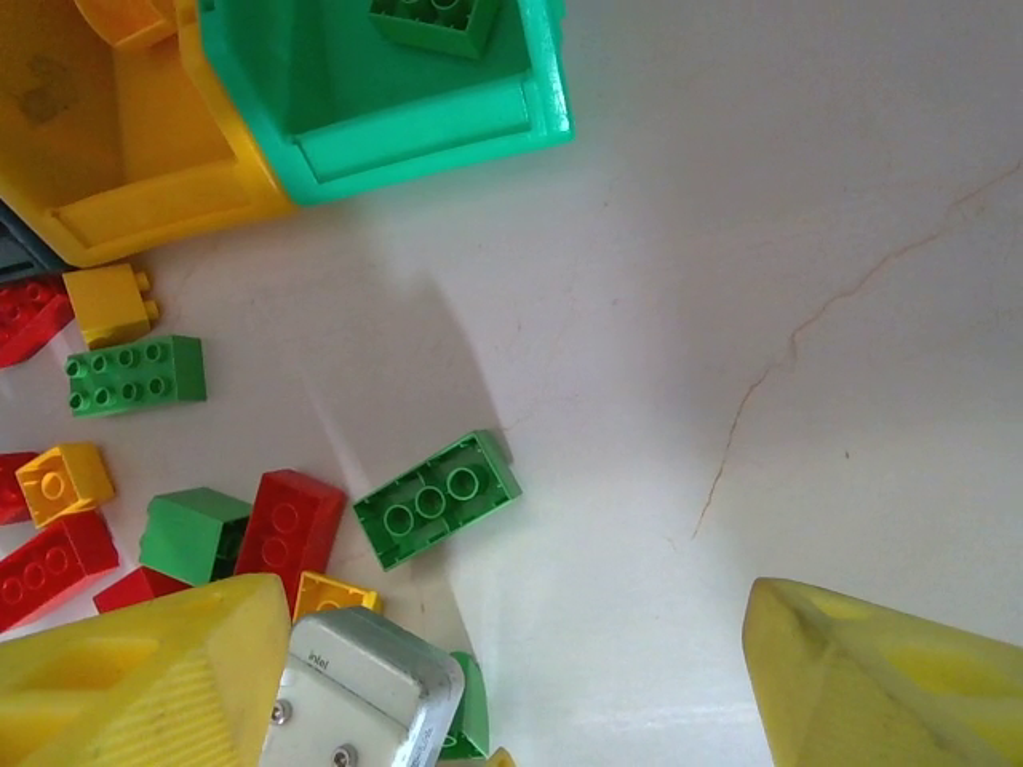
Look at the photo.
**Would a 20 mm slot accommodate the green brick near x=197, y=526 widthwise? (yes/no)**
no

**In the real world, how long is the green lego near x=467, y=480? Use mm. No need to be exact. Number only.**
66

**Check whether the width of the green lego near x=467, y=480 is under 70 mm. (yes/no)**
yes

**What distance separates the green lego near x=467, y=480 from the camera? Use mm. No need to be exact. Number only.**
255

**Which is farther from the spot the photo was taken from, the green container near x=464, y=111 or the green brick near x=197, y=526?**
green brick

